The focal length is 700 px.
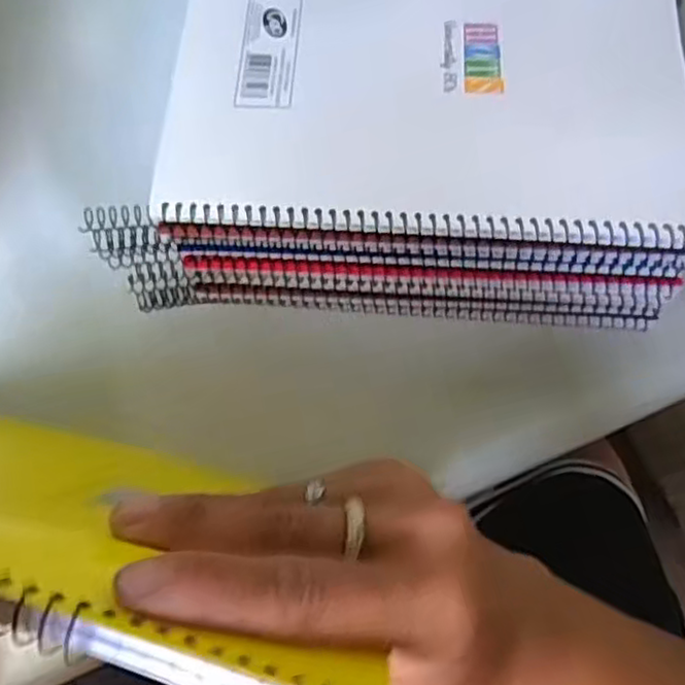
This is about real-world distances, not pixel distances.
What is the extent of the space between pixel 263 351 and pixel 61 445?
11.3 cm

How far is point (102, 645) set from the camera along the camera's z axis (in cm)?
15.4

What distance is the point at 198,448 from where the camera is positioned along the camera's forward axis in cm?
37.3

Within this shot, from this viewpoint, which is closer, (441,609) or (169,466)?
(441,609)

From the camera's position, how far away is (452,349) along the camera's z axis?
0.373m

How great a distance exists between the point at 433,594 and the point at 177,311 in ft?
0.806

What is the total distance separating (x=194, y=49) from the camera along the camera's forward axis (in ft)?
1.126

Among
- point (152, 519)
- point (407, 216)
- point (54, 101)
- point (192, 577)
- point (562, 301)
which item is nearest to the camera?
point (192, 577)

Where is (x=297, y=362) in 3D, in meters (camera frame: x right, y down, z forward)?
(-0.025, 0.010, 0.383)

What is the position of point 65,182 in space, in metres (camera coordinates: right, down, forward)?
(-0.167, -0.097, 0.416)

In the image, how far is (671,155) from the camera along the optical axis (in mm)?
325

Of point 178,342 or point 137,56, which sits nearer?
point 178,342

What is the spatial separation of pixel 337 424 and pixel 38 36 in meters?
0.330

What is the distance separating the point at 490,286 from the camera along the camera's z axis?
0.356 m

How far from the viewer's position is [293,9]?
0.352 m

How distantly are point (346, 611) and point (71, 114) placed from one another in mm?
381

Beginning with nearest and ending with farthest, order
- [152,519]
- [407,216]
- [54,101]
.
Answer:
[152,519] < [407,216] < [54,101]

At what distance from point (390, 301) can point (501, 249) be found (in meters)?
0.072

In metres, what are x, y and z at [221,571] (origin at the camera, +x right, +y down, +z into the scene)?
(-0.028, 0.053, 0.165)

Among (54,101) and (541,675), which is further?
(54,101)

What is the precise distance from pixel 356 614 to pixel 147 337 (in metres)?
0.245

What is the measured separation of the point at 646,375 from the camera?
38.2 centimetres

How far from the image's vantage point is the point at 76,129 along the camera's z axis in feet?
1.417
